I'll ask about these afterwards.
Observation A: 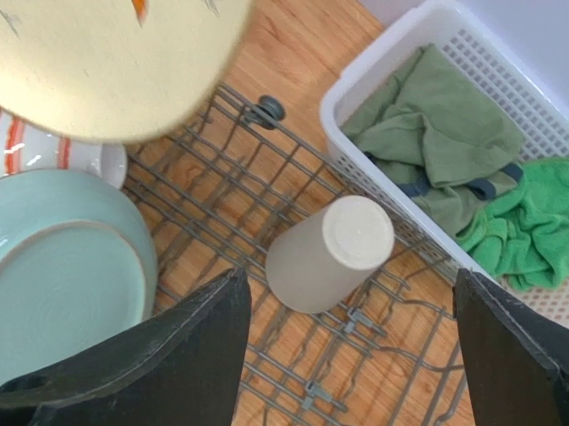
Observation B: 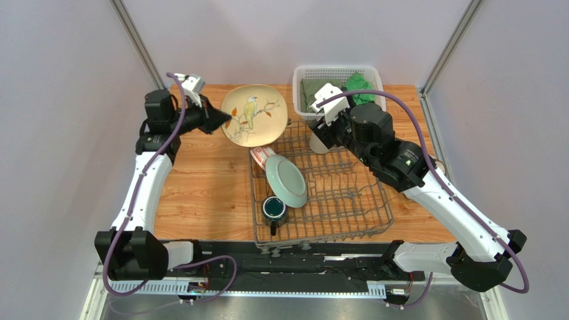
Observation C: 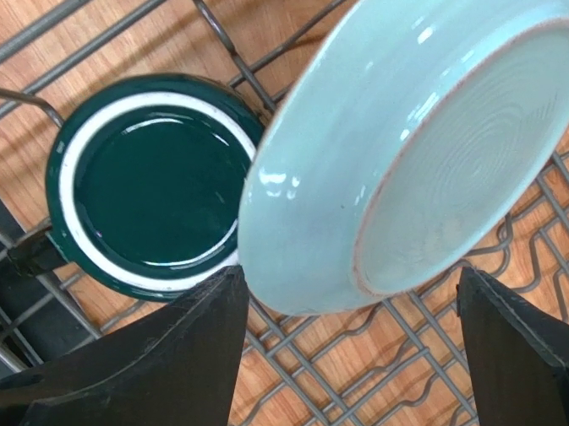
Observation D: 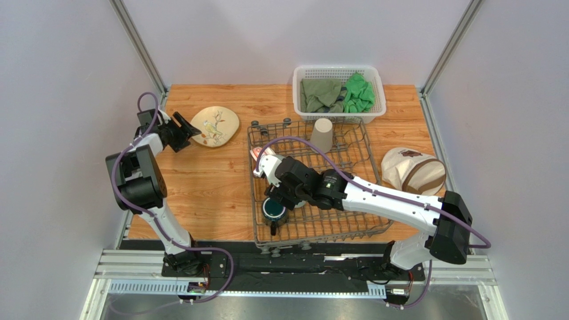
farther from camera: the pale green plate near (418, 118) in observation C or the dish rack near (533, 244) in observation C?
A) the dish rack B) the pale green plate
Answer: A
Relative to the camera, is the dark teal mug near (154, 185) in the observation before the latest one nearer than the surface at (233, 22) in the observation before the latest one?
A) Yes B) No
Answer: A
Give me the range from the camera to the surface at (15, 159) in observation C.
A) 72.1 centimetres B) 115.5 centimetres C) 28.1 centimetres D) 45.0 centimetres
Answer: C
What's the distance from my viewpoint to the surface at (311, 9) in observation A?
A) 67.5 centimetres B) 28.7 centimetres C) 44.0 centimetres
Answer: A
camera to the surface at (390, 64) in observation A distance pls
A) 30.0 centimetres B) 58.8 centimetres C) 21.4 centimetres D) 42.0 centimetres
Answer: B
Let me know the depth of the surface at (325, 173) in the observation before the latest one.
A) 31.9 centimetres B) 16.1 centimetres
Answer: B
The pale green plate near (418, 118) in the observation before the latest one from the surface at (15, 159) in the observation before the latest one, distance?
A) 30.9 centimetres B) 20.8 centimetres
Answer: B
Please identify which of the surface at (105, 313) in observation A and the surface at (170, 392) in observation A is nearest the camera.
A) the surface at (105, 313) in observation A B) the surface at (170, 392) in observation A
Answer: B
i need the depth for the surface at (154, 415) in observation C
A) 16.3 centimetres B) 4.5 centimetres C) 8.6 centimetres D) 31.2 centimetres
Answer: C
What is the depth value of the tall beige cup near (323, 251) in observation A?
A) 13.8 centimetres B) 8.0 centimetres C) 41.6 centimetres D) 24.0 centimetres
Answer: C
